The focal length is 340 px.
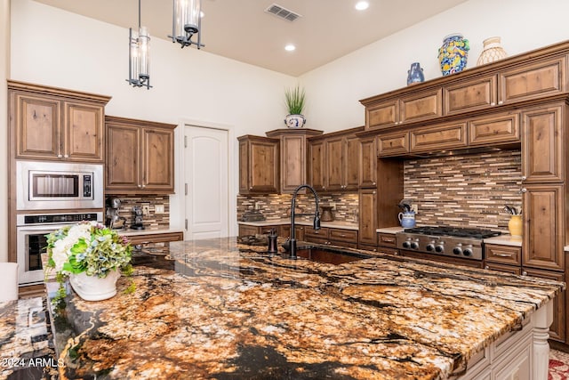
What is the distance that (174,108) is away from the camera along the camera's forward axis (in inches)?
191

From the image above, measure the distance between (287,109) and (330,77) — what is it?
0.97m

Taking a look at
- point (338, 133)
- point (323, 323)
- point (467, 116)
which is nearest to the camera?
point (323, 323)

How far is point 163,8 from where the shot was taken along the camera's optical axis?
3.89m

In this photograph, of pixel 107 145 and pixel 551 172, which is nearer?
pixel 551 172

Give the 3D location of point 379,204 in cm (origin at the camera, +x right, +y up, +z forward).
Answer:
(116, -17, 420)

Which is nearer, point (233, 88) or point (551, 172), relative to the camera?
point (551, 172)

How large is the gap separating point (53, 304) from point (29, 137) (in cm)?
272

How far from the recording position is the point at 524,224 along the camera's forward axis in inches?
115

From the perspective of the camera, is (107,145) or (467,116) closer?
(467,116)

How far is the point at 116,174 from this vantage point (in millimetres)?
4008

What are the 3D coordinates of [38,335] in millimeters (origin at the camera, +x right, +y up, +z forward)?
(-844, -497, 1179)

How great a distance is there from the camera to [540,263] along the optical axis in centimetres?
281

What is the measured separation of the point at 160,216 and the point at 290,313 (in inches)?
155

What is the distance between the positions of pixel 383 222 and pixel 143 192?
2.97 metres

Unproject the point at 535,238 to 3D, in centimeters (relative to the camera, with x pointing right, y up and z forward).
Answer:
(209, -41, 286)

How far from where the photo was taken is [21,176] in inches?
128

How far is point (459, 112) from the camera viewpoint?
3.38 meters

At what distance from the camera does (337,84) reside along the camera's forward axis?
545cm

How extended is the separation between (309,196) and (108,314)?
481 centimetres

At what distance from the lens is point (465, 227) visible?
12.6 feet

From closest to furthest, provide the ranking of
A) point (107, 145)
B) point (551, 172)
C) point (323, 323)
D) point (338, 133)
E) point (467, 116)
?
1. point (323, 323)
2. point (551, 172)
3. point (467, 116)
4. point (107, 145)
5. point (338, 133)

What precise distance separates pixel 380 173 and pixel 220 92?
2.79 metres
